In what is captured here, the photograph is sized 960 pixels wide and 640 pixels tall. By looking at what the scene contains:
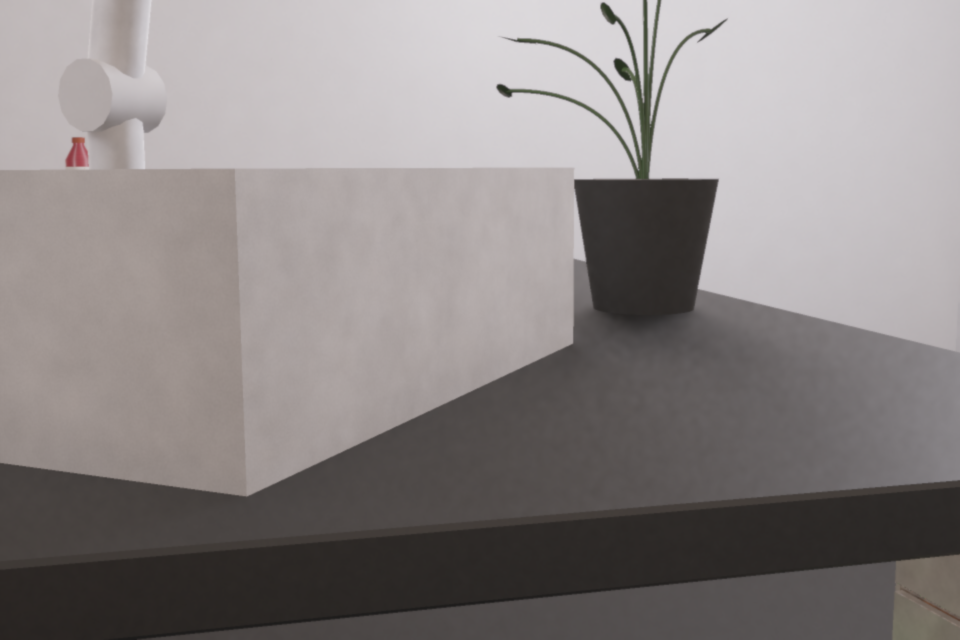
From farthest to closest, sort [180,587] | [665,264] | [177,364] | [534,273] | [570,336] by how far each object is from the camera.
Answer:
[665,264]
[570,336]
[534,273]
[177,364]
[180,587]

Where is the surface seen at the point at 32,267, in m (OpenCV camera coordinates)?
(-0.177, -0.021, 0.426)

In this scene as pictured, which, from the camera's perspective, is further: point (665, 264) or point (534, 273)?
point (665, 264)

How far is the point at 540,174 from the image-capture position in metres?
0.669

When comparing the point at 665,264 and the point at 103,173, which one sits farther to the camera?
the point at 665,264

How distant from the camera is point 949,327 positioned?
462.6 cm

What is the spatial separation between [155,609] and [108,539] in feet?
0.093

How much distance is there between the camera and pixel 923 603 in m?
1.369

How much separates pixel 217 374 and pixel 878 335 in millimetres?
534

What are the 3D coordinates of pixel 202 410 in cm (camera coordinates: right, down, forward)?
(-10.3, 3.4, 40.2)

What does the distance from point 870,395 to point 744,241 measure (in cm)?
381.6

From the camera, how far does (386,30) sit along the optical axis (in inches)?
147.45

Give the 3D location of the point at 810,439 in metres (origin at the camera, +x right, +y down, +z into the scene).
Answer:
(0.146, 0.053, 0.478)

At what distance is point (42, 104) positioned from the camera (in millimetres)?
3449

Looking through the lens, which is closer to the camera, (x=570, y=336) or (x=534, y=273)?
(x=534, y=273)

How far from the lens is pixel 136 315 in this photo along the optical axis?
409 millimetres

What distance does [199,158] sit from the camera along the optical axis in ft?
11.860

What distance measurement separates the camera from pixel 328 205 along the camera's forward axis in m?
0.442

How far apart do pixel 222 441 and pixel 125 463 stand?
48 millimetres

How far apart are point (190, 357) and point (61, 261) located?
69 millimetres

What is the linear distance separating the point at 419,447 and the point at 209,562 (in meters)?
0.137

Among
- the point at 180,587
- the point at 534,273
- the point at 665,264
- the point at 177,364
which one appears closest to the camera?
the point at 180,587

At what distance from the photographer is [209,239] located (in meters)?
0.391
